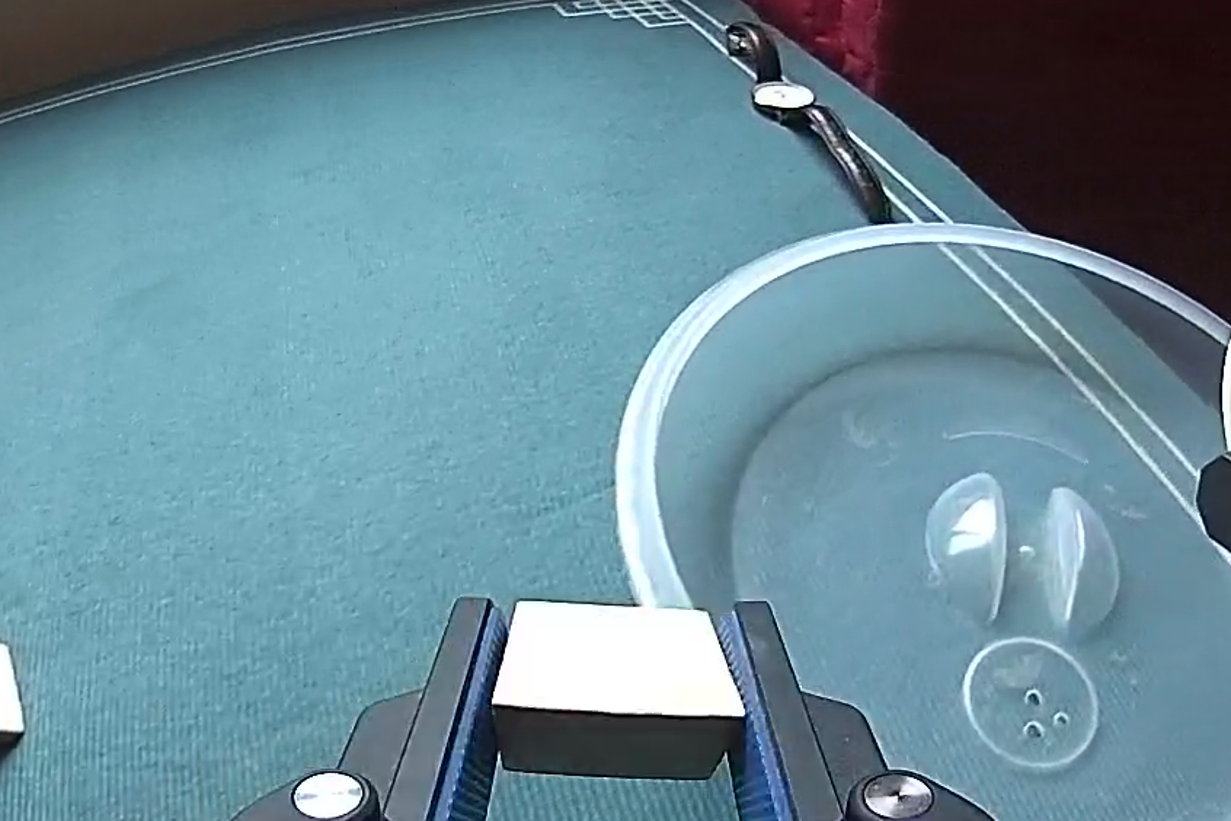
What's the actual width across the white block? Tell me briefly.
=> About 28 millimetres, judging by the image.
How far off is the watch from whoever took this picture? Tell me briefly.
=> Depth: 418 millimetres.
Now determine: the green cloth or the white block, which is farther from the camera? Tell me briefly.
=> Probably the green cloth.
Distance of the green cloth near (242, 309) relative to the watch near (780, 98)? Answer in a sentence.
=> My estimate is 270 millimetres.
